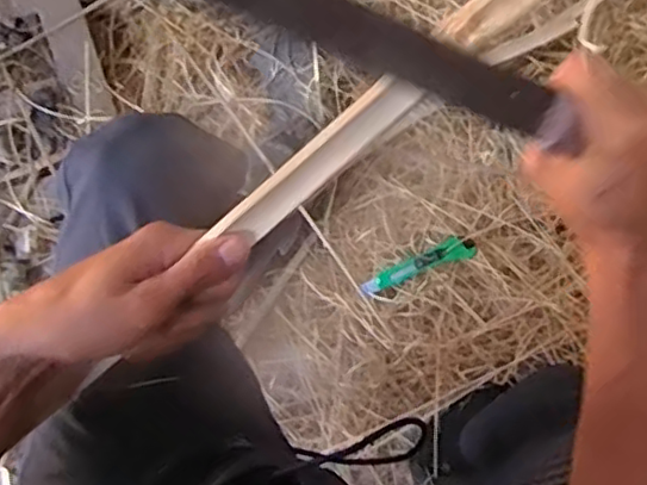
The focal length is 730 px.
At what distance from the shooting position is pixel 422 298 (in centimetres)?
98.4

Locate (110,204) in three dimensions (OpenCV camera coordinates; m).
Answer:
(-0.150, -0.027, 0.517)

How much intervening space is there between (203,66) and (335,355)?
51.0 centimetres

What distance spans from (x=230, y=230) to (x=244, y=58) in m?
0.78

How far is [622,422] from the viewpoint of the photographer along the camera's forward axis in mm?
432

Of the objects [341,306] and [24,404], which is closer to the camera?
[24,404]

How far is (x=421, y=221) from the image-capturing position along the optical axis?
1.03 m

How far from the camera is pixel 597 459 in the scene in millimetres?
442

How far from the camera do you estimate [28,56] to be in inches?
45.74

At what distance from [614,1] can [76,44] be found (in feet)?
2.70

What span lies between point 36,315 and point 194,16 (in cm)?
87.0

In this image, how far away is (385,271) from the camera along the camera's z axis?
1.02 m

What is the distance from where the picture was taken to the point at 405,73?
14.51 inches

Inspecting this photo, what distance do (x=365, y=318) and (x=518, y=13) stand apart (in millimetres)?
662

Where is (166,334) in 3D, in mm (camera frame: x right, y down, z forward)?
(-93, 54, 435)

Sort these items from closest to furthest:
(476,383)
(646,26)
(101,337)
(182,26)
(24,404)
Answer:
(101,337) → (24,404) → (476,383) → (646,26) → (182,26)

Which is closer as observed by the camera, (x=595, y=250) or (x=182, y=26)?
(x=595, y=250)

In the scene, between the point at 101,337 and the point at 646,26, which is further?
the point at 646,26

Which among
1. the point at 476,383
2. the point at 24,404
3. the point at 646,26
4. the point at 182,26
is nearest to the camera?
the point at 24,404

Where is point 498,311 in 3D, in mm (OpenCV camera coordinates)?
(224, 88, 931)

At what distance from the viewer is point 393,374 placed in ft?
3.16

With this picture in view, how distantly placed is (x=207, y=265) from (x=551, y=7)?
0.91 m

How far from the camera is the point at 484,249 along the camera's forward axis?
1.00m
